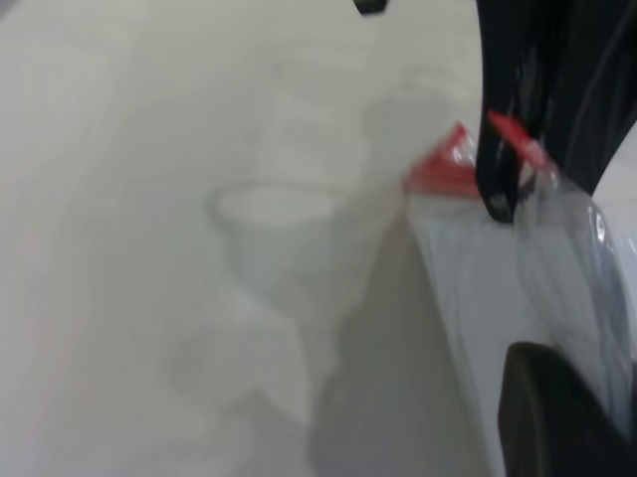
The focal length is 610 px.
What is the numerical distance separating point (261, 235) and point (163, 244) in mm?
45

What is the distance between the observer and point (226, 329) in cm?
25.4

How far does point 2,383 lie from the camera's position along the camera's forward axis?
23.1 centimetres

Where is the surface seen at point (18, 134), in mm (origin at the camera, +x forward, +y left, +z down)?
(317, 158, -57)

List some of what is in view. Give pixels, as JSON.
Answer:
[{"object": "red strip", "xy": [438, 169]}]

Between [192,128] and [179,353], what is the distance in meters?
0.145

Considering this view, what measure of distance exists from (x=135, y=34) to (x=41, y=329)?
216 mm

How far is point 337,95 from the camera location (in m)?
0.370

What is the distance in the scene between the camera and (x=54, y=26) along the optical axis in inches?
15.09

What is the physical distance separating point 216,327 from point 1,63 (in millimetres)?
222

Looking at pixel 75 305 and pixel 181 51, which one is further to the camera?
pixel 181 51

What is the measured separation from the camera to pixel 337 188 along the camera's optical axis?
0.318m

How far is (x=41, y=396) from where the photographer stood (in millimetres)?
229

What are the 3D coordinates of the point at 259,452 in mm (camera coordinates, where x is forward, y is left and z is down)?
(220, 24, 74)

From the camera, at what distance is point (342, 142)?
1.124ft

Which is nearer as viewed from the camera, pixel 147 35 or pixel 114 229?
pixel 114 229

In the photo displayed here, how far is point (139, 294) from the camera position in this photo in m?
0.264

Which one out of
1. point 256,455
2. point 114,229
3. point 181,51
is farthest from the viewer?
point 181,51
